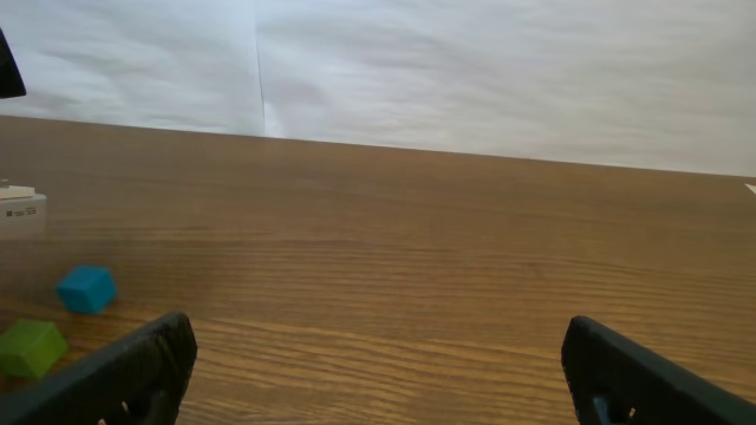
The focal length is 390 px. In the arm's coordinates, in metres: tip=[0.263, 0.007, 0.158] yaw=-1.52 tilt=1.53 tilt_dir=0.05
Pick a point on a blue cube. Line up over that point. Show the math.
Blue cube: at (86, 289)
Spot straight below the gripper: below the image
Offset right in the image ~ -0.226 m
Offset up in the image ~ 0.159 m
Image right, in the arm's axes = (cos(yaw), sin(yaw)) = (cos(-1.52), sin(-1.52)) = (0.051, -0.999)
Image up, in the arm's axes = (-sin(yaw), cos(yaw)) = (0.999, 0.051)
Move = offset right * image right + offset up * image up = -0.226 * (0.051, -0.999) + 0.159 * (0.999, 0.051) = (0.147, 0.234) m
Target = tip + move = (0.263, 0.007) + (0.147, 0.234) = (0.410, 0.241) m
Distance to move = sqrt(0.147**2 + 0.234**2) = 0.276 m
Lined up before the move (within 0.02 m)? 0.276 >= 0.02, so no
